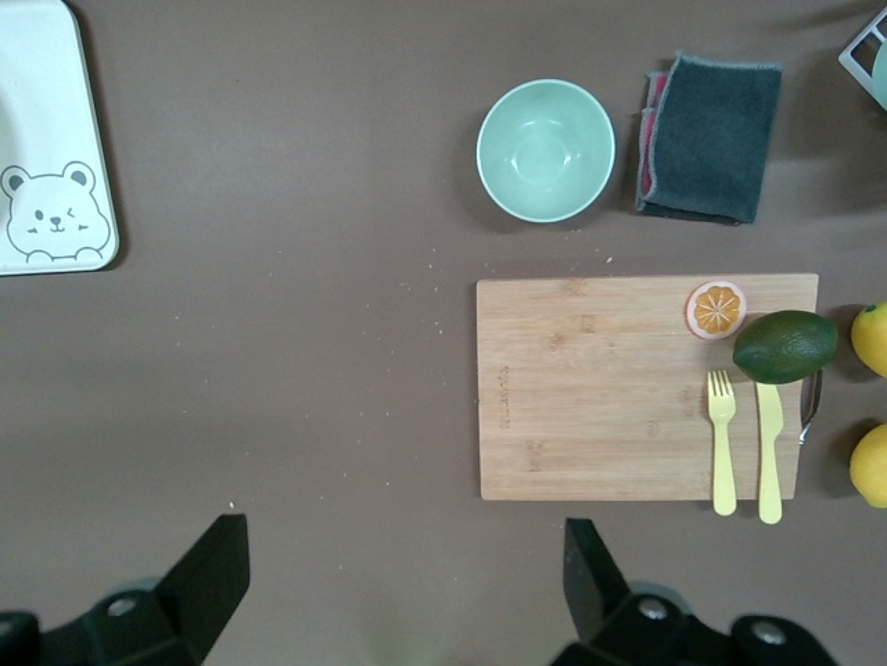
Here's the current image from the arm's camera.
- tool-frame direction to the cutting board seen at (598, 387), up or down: down
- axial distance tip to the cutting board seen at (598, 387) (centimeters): 38.0
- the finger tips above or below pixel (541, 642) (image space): above
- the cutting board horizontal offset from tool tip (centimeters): 16.9 to the right
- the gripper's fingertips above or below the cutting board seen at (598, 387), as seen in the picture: below
